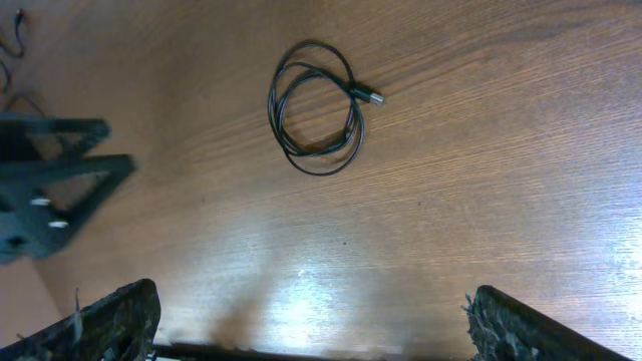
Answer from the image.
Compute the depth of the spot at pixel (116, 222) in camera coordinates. Looks like 23.8 inches.
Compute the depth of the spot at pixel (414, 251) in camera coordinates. Looks like 13.6 inches.
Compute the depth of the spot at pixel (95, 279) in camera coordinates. Looks like 28.4 inches.
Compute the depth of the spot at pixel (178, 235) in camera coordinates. Looks like 20.8 inches.
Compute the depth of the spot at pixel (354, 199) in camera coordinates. Looks like 14.1 inches.
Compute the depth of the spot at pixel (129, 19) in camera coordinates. Looks like 16.9 inches.
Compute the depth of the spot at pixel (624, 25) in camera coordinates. 8.7 inches from the camera.
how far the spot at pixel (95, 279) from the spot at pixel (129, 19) They're about 22.8 inches apart.
